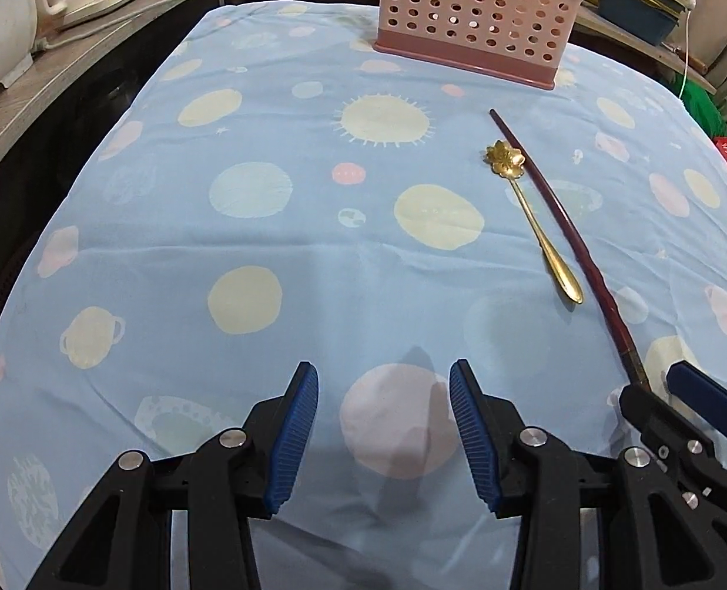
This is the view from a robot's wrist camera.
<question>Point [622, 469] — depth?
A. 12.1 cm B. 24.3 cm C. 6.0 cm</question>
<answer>C</answer>
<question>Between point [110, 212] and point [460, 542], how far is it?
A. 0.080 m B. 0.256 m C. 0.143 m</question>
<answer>B</answer>
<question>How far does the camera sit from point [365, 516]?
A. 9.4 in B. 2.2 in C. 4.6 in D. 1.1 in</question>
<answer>C</answer>
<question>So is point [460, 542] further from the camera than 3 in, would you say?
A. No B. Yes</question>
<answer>B</answer>
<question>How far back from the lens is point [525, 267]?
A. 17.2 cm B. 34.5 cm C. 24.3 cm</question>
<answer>A</answer>
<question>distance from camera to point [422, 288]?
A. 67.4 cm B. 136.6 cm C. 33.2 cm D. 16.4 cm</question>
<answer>D</answer>
